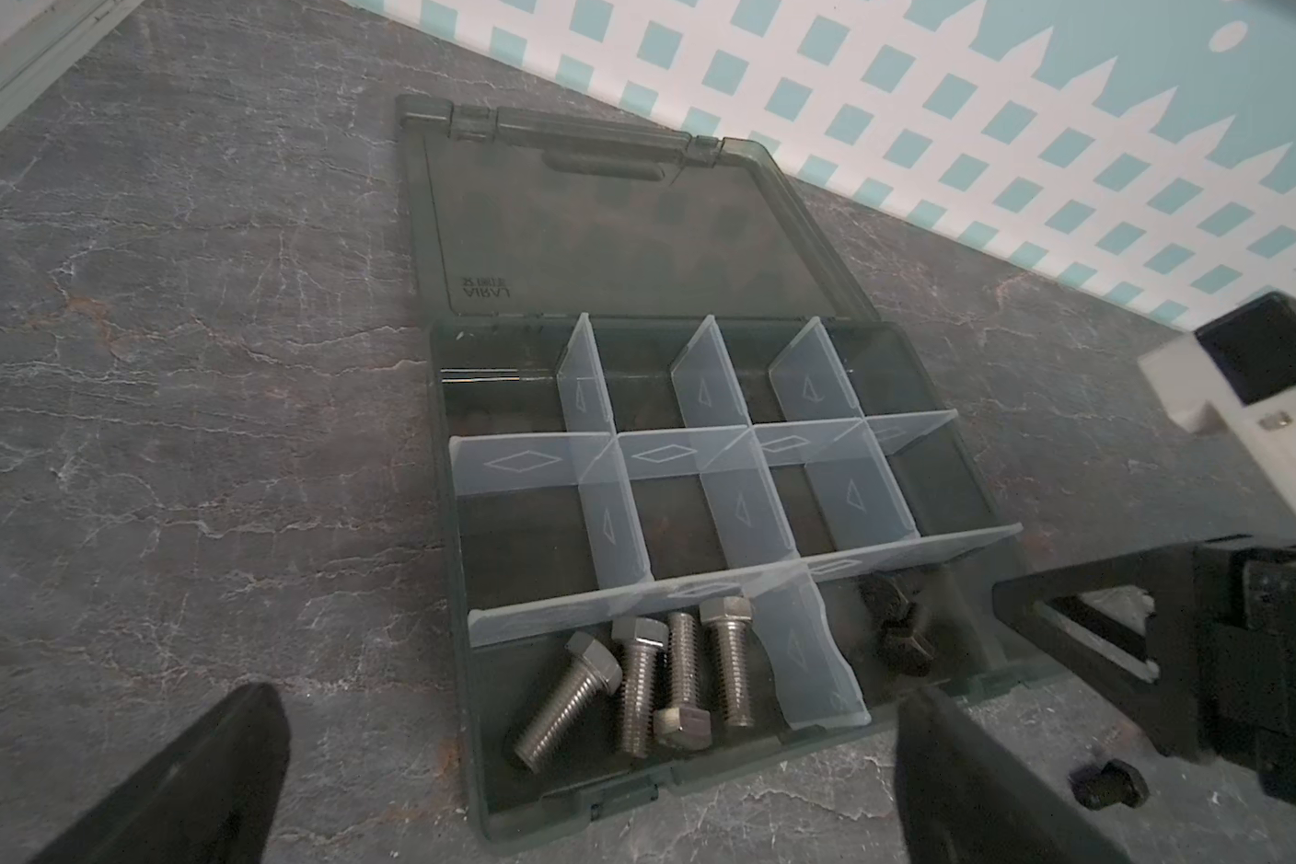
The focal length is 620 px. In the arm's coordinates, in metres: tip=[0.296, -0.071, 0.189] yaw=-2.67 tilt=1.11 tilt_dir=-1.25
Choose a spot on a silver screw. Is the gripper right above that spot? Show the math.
Silver screw: pixel (592, 673)
Where the gripper would land: (431, 800)
Gap right in the image ≈ 0.057 m
Gap up in the image ≈ 0.041 m
Image right, in the arm's axes = (cos(yaw), sin(yaw)) = (cos(-2.67), sin(-2.67)) = (-0.891, -0.454)
Image up, in the arm's axes = (-sin(yaw), cos(yaw)) = (0.454, -0.891)
Move = gap right × image right + gap up × image up = 0.057 × (-0.891, -0.454) + 0.041 × (0.454, -0.891) = (-0.032, -0.062) m
Target = tip + move = (0.296, -0.071) + (-0.032, -0.062) = (0.264, -0.133) m
Distance to move = √((-0.032)² + (-0.062)²) = 0.070 m
Lined up (within 0.02 m)? 0.070 ≥ 0.02, so no
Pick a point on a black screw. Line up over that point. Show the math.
Black screw: pixel (1114, 784)
Where the gripper would land: (431, 800)
Gap right in the image ≈ 0.339 m
Gap up in the image ≈ 0.008 m
Image right, in the arm's axes = (cos(yaw), sin(yaw)) = (cos(-2.67), sin(-2.67)) = (-0.891, -0.454)
Image up, in the arm's axes = (-sin(yaw), cos(yaw)) = (0.454, -0.891)
Move = gap right × image right + gap up × image up = 0.339 × (-0.891, -0.454) + 0.008 × (0.454, -0.891) = (-0.298, -0.161) m
Target = tip + move = (0.296, -0.071) + (-0.298, -0.161) = (-0.002, -0.232) m
Distance to move = √((-0.298)² + (-0.161)²) = 0.339 m
Already lined up (within 0.02 m)? 0.339 ≥ 0.02, so no
